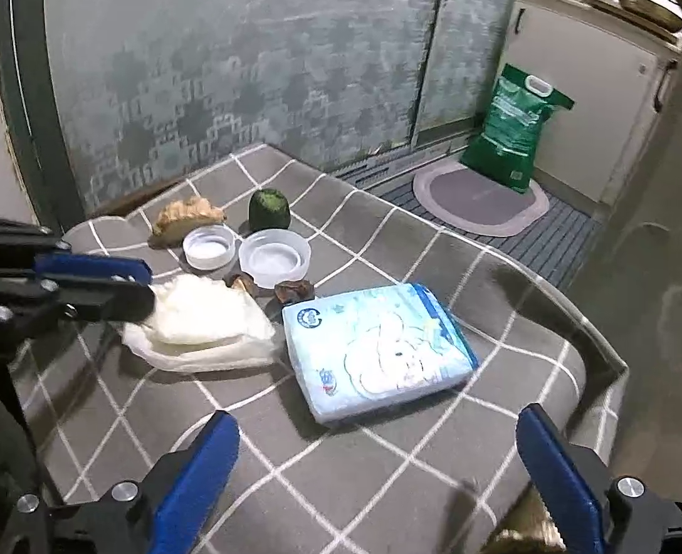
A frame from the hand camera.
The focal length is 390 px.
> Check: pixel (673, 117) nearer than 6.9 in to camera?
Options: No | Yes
No
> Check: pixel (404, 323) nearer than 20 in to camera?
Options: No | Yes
Yes
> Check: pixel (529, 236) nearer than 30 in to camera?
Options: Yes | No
No
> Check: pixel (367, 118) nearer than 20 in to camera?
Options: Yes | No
No
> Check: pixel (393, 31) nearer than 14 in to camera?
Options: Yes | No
No
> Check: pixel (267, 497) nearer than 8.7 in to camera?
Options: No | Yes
Yes
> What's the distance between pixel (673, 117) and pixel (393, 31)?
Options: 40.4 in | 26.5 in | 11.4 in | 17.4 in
26.5 in
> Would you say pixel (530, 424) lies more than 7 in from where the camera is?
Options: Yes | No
No
